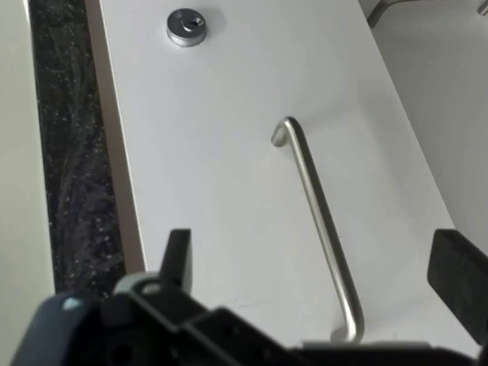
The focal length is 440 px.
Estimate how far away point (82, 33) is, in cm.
30.3
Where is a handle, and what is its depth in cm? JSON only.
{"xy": [322, 217], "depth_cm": 18.6}
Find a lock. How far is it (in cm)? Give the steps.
Location: (186, 27)
Opposite edges: (166, 28), (206, 28)
Apparent span = 206 - 166 = 40 px
True span ≈ 2.2 cm
Distance = focal length · true span / apparent span = 440 · 2.2 / 40 = 24.2 cm
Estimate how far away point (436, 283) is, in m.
0.15
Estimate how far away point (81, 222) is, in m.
0.25
